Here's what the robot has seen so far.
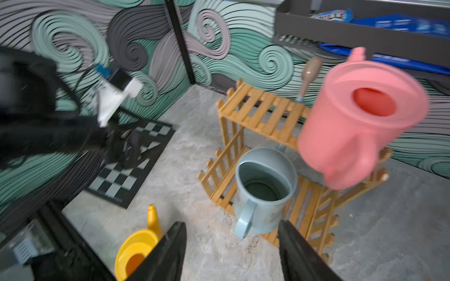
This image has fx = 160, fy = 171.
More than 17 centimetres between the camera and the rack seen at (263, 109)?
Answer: yep
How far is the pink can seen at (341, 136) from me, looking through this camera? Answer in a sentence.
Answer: The scene depth at the pink can seen at (341, 136) is 17.4 centimetres.
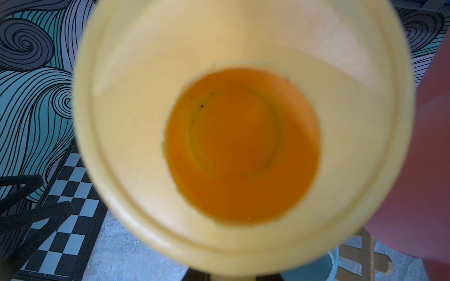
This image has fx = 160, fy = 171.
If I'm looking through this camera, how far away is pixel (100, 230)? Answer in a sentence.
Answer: The z-distance from the camera to pixel (100, 230) is 38.0 centimetres.
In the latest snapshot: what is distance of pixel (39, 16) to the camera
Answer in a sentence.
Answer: The camera is separated from pixel (39, 16) by 35.9 centimetres.
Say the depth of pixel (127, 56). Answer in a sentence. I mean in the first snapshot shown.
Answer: The camera's distance to pixel (127, 56) comes out to 58.1 centimetres.
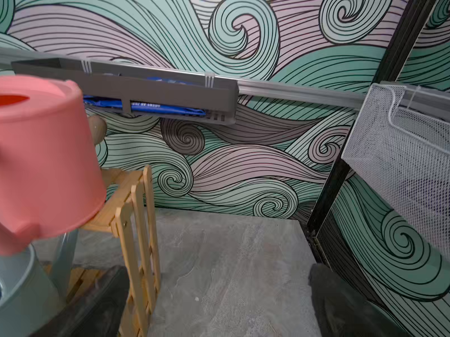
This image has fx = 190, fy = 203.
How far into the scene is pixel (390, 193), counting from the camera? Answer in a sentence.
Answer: The scene depth at pixel (390, 193) is 32.9 centimetres.
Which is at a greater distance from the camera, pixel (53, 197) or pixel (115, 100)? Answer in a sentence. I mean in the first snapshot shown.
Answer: Given pixel (53, 197) and pixel (115, 100), the farther one from the lens is pixel (53, 197).
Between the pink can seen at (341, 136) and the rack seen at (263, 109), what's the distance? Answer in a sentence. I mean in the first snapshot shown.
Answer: Between the pink can seen at (341, 136) and the rack seen at (263, 109), the distance is 16.8 centimetres.
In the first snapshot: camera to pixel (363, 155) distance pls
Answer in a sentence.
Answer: The range from the camera to pixel (363, 155) is 15.2 centimetres.
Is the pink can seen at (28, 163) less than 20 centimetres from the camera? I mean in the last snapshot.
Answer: yep
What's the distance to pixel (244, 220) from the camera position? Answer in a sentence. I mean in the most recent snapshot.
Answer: Pixel (244, 220) is at a depth of 60.9 centimetres.
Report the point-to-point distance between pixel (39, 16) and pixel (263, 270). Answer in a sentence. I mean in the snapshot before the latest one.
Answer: Measured point to point, pixel (39, 16) and pixel (263, 270) are 61.5 centimetres apart.
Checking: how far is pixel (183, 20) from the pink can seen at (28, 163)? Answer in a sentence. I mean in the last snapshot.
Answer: The Euclidean distance from pixel (183, 20) to the pink can seen at (28, 163) measures 41.0 centimetres.
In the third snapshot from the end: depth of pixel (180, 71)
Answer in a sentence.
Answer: Pixel (180, 71) appears at a camera distance of 80.4 centimetres.
